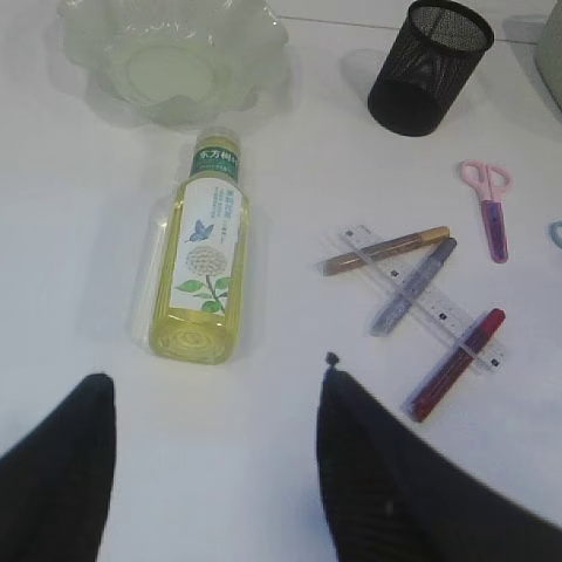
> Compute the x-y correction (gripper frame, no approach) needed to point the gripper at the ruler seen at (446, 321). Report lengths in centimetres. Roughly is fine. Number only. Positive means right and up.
(19, -14)
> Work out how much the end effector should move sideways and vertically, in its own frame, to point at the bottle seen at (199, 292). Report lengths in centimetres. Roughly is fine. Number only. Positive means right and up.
(-1, -8)
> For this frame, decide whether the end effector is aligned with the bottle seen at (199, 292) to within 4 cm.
no
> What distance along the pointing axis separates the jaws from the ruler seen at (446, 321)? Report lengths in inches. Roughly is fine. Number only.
12
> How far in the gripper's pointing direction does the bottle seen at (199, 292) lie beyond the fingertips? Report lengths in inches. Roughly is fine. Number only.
10
